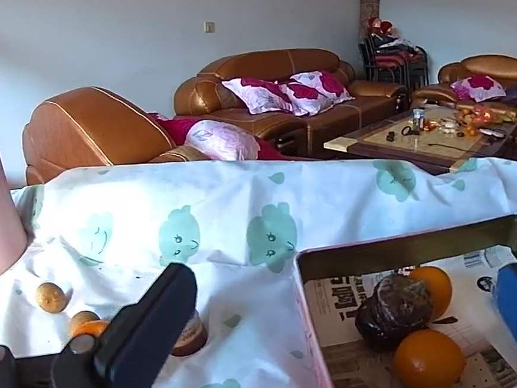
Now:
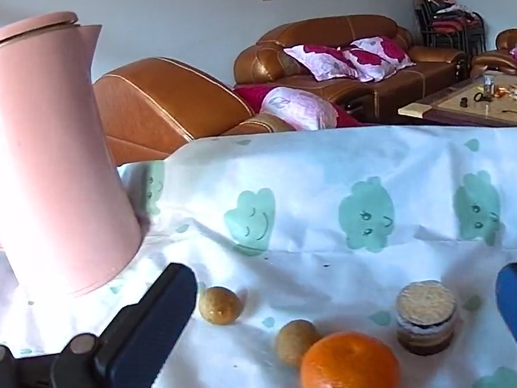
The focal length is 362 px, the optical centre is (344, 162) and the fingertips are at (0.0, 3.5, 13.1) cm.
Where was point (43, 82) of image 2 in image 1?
out of view
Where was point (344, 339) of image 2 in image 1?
[90, 326]
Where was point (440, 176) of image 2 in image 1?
[239, 207]
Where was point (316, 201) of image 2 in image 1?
[143, 224]
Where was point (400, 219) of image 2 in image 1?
[204, 244]
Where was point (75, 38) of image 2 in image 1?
out of view
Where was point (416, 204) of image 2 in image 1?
[217, 230]
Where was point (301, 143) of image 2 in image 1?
[140, 174]
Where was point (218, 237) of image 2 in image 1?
[72, 250]
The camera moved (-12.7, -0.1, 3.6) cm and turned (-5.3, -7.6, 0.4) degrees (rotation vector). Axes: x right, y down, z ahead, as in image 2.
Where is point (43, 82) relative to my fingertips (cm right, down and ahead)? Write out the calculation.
Same point in image 1: out of view, so can't triangulate
Depth by eye ≈ 18.2 cm
Right of the camera ≈ -20.9 cm
Down from the camera ≈ -5.6 cm
Offset = (right, down, depth) - fingertips = (-20.9, -5.6, 18.2) - (0.0, 3.5, 13.1) = (-20.9, -9.1, 5.1) cm
Is that point where the fingertips would close? no
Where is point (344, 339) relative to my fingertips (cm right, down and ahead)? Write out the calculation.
Same point in image 1: (90, 326)
Lens distortion: too large to triangulate
Depth by eye ≈ 15.8 cm
Right of the camera ≈ 0.0 cm
Down from the camera ≈ 8.4 cm
Offset = (right, down, depth) - fingertips = (0.0, 8.4, 15.8) - (0.0, 3.5, 13.1) = (0.0, 4.9, 2.7) cm
Is that point where the fingertips would close? no
